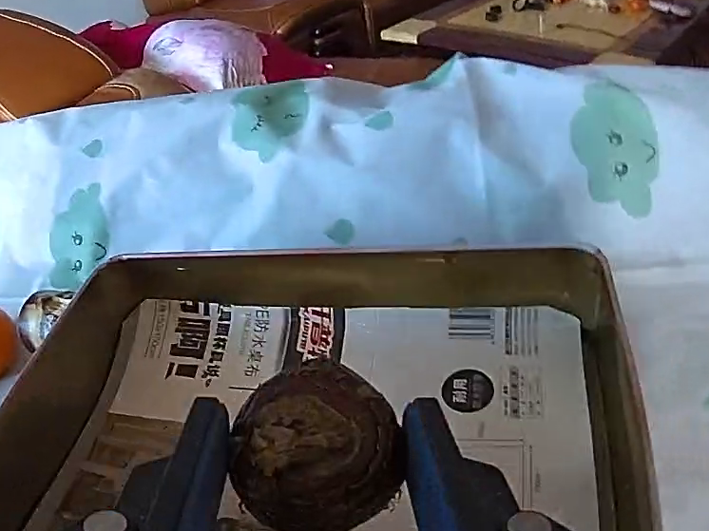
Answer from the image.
Can you tell how far the dark brown fruit at pixel [316, 443] is from the camera? Roughly is fine. Answer: 10 centimeters
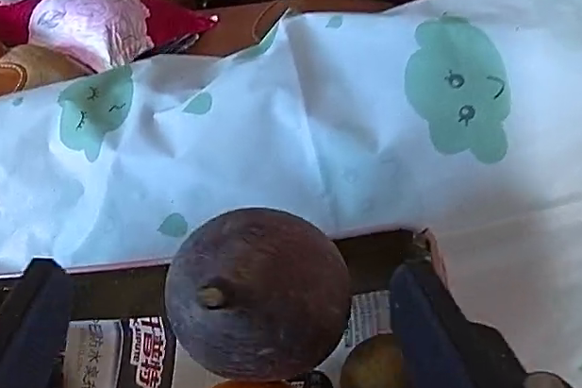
Can you tell how far the dark purple-brown round fruit at pixel [258, 286] is from the camera? Roughly is fine. Answer: 13 centimeters
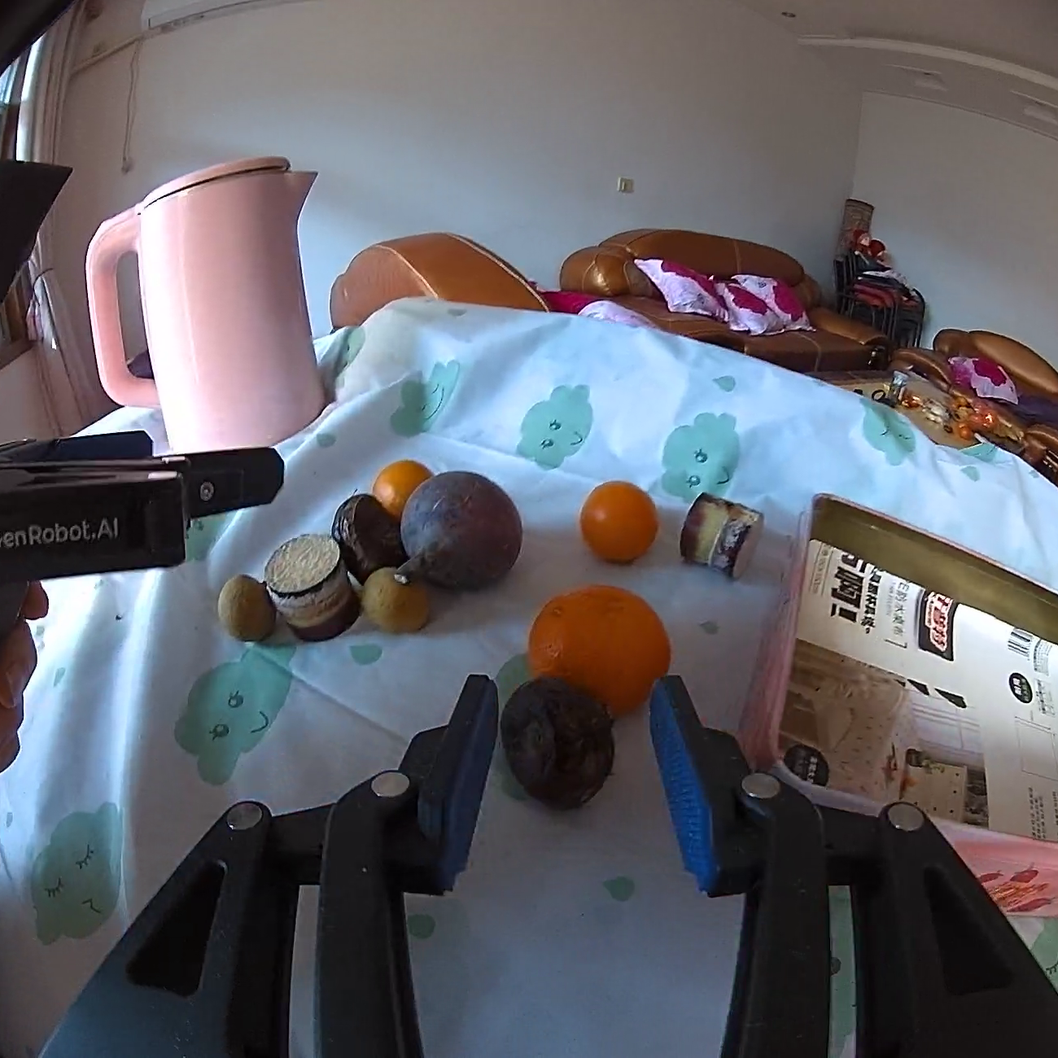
Can you tell how far the purple round fruit at pixel [462, 531] is from the camera? Roughly is fine. Answer: 19 centimeters
